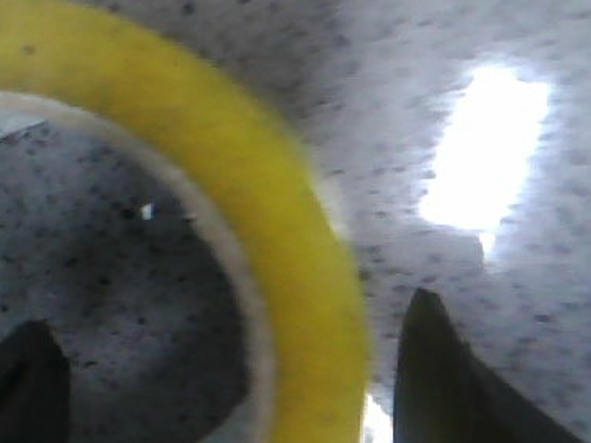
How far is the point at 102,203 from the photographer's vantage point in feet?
0.53

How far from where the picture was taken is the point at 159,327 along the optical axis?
163 millimetres

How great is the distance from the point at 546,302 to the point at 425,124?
0.139 feet

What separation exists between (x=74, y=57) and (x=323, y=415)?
63 millimetres

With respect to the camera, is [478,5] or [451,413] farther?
[478,5]

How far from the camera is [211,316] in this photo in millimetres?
162

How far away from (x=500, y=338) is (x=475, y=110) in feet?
0.15

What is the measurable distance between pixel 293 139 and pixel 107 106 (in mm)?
54

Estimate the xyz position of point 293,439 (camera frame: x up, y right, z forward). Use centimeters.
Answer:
(-3.1, 0.0, 11.2)

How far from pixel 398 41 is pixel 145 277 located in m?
0.07

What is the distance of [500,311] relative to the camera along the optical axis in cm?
15.7

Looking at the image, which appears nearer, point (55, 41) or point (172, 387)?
point (55, 41)

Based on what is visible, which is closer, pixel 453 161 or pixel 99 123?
pixel 99 123

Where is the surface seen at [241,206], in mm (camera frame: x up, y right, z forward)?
(2, -8, 110)

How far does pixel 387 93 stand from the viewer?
6.08 inches

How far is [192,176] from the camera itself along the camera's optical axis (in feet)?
0.36

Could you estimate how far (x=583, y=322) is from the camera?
157mm

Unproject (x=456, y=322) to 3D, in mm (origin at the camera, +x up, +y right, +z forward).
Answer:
(-20, 32, 158)

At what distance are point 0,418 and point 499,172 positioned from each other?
104 mm

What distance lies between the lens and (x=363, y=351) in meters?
0.11

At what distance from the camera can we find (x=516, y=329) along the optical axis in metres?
0.16
